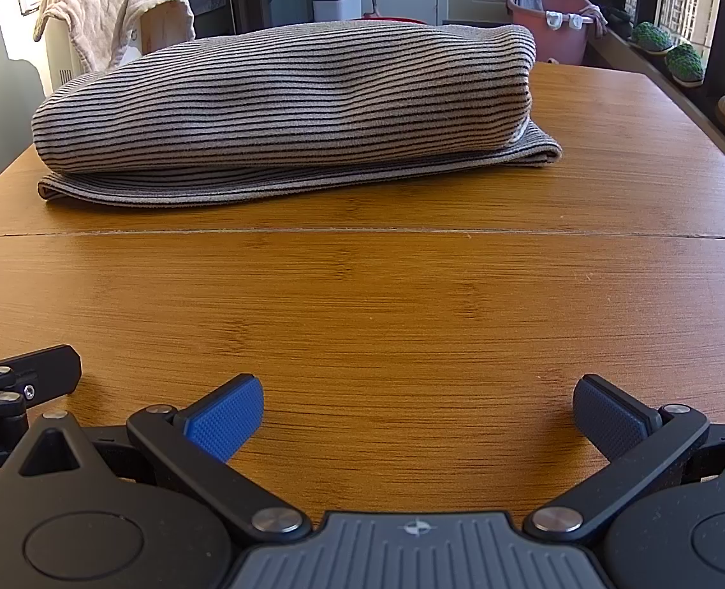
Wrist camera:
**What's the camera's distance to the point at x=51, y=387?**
14.0 cm

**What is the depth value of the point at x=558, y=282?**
18.6 cm

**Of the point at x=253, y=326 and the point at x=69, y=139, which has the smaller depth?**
the point at x=253, y=326

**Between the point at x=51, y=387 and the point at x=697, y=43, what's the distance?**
178.9 cm

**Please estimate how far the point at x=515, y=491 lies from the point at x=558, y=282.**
9.4 cm

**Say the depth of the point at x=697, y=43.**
113.1 cm

